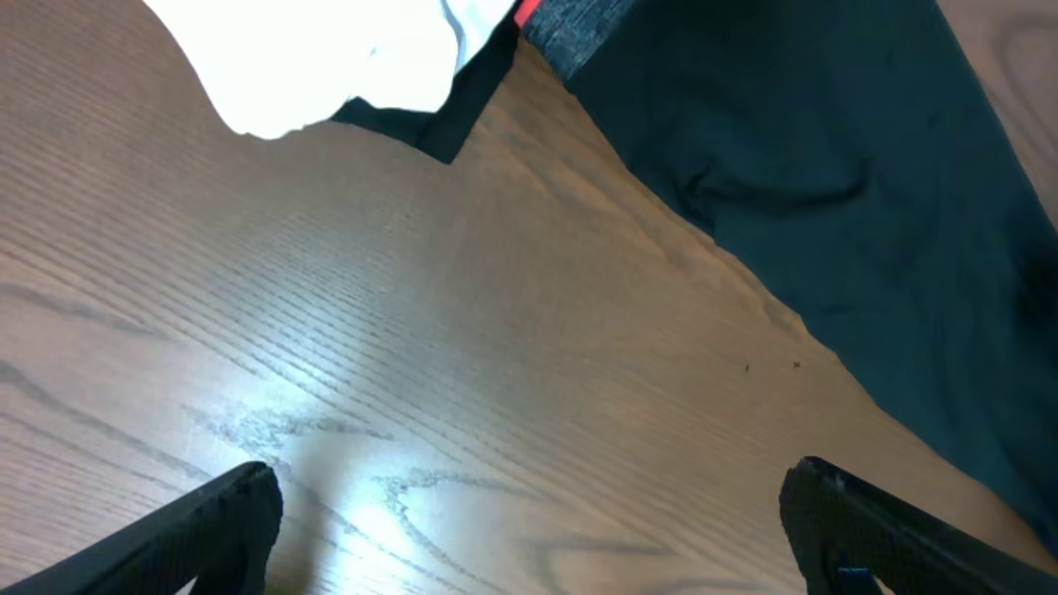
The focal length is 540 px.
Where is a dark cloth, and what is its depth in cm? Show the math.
Pixel: (795, 114)
Endpoints: (805, 323), (995, 121)
Apparent size = sqrt((995 - 805)^2 + (323 - 121)^2) = 277 px
Physical size ≈ 19.3 cm
Distance = focal length * physical size / apparent size = 540 * 19.3 / 277 = 37.6 cm
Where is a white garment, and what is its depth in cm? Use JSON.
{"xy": [288, 57], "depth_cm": 24.9}
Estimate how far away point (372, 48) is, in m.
0.25
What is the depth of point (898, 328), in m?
0.39
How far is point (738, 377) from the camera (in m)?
0.38
